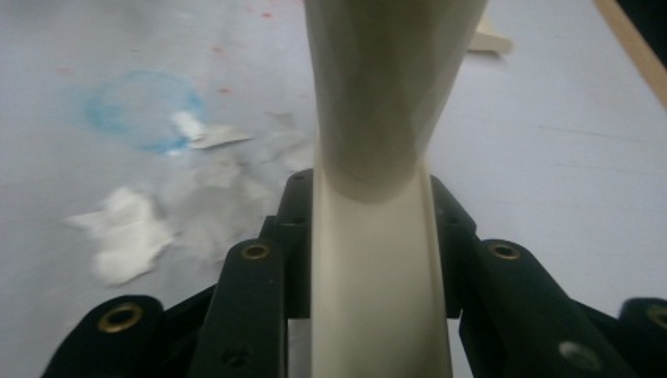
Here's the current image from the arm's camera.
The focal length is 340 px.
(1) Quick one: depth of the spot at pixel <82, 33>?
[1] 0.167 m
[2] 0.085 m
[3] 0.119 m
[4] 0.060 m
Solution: [1] 0.167 m
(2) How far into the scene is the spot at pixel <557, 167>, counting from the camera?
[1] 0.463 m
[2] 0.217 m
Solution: [2] 0.217 m
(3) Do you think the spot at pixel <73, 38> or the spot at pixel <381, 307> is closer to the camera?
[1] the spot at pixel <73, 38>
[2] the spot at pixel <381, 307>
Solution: [2] the spot at pixel <381, 307>
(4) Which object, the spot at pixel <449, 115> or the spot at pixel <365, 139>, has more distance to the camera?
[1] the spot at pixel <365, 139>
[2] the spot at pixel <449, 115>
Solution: [2] the spot at pixel <449, 115>
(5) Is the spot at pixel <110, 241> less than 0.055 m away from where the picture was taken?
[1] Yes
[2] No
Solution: [2] No
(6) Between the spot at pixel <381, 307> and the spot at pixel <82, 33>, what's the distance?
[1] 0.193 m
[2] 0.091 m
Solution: [1] 0.193 m
